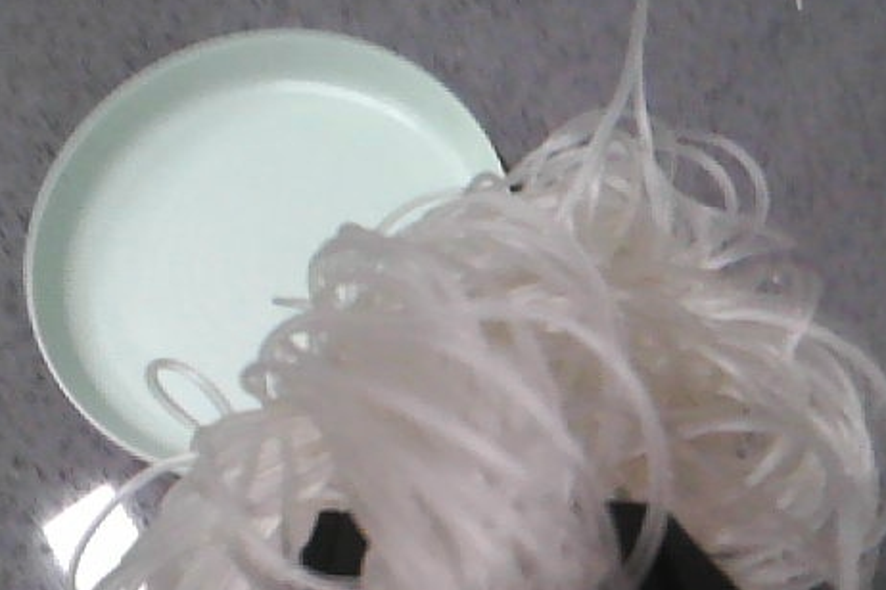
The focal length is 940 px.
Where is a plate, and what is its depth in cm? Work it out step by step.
Location: (188, 205)
Opposite edges: (52, 372), (390, 52)
Apparent size = √((390 − 52)² + (372 − 52)²) = 465 px
True size ≈ 18.2 cm
Distance = focal length × true size / apparent size = 940 × 18.2 / 465 = 36.8 cm
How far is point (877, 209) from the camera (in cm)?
38.7
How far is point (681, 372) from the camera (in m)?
0.182
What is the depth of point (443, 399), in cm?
11.2
